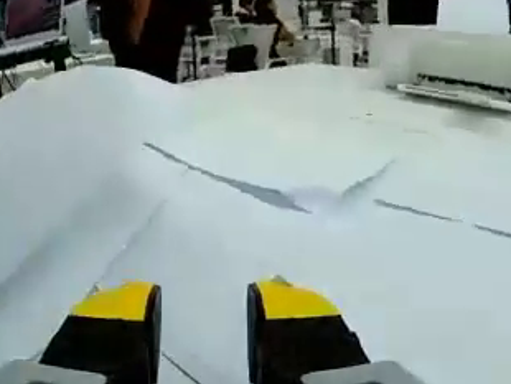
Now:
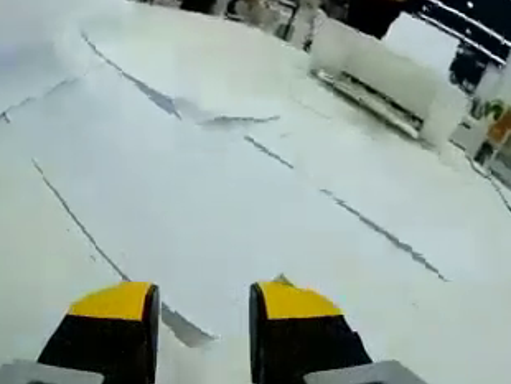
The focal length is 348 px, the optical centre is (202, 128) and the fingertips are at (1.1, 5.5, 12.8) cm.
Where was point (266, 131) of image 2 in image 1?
[389, 183]
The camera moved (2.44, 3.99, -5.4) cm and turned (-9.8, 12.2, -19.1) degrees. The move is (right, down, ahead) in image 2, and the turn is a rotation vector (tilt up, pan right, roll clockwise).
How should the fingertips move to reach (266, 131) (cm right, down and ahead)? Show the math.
Match in image 1: (389, 183)
Lens distortion: too large to triangulate
Depth ≈ 37.5 cm
Right of the camera = (x − centre x) × depth ÷ focal length = (266 − 202) × 37.5 ÷ 348 = 6.9 cm
Down from the camera = (y − centre y) × depth ÷ focal length = (131 − 128) × 37.5 ÷ 348 = 0.3 cm
From the fingertips = (right, down, depth) − fingertips = (6.9, 0.3, 37.5) − (1.1, 5.5, 12.8) = (5.8, -5.2, 24.7) cm
If I closed now, would that point be between the fingertips? no
